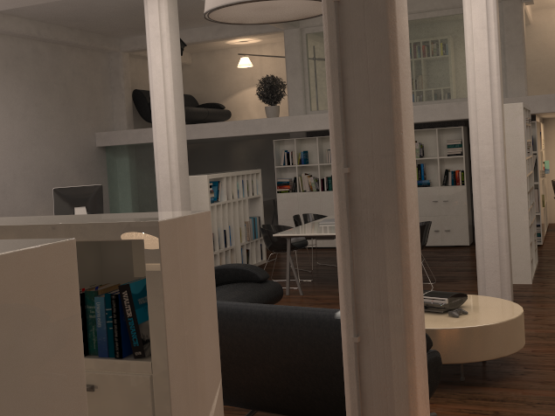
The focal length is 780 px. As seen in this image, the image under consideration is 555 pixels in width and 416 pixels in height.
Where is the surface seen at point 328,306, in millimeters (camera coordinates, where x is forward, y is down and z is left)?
(10962, 1375, -706)

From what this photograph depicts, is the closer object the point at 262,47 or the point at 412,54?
the point at 412,54

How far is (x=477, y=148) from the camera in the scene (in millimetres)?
10277

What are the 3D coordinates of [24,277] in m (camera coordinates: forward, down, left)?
(2.58, 0.23, 0.85)

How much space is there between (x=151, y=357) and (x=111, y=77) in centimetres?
1681

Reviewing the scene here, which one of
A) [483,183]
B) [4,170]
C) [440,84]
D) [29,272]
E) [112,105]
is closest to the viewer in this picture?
[29,272]

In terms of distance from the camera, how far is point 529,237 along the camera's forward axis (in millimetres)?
11750

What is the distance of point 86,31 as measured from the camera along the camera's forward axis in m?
17.9

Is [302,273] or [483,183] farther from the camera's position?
[302,273]

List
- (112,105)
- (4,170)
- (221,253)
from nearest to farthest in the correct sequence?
1. (221,253)
2. (4,170)
3. (112,105)

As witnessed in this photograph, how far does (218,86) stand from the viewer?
22712 mm

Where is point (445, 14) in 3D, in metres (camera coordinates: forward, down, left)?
(16.55, -4.11, -3.56)

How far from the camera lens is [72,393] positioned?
2819 millimetres

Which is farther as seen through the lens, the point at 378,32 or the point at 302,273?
the point at 302,273

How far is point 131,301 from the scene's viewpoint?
356cm

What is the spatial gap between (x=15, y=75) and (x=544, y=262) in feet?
36.2

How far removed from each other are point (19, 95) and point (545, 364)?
1230 centimetres

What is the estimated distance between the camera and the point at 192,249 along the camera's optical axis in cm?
375

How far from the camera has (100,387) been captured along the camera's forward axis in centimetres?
362

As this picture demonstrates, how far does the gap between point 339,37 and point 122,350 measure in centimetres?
204

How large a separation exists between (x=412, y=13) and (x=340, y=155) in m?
13.2

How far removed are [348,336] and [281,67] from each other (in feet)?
59.6

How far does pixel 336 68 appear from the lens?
14.2ft
